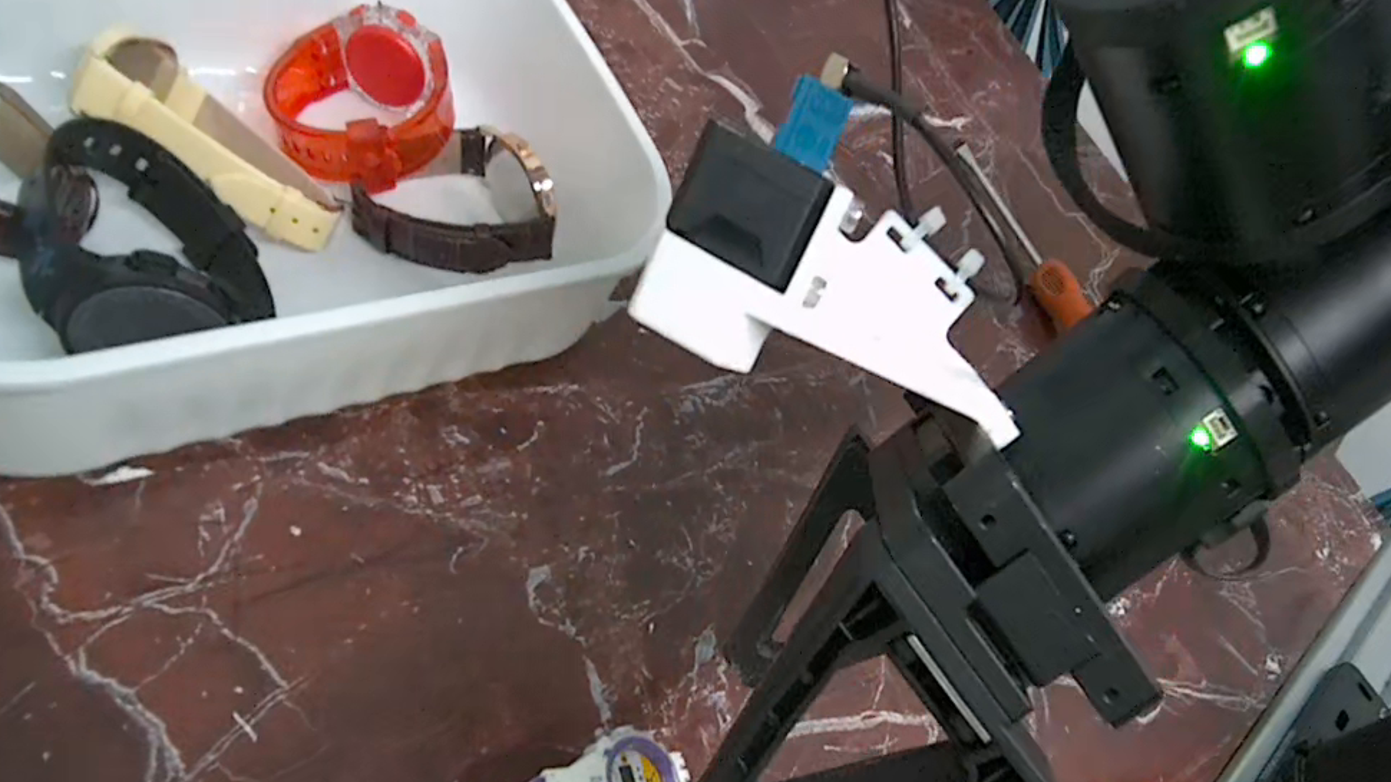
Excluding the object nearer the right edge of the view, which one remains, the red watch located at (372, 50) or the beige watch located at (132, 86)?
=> The beige watch.
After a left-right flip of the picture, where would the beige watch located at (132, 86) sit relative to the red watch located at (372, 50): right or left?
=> Right.
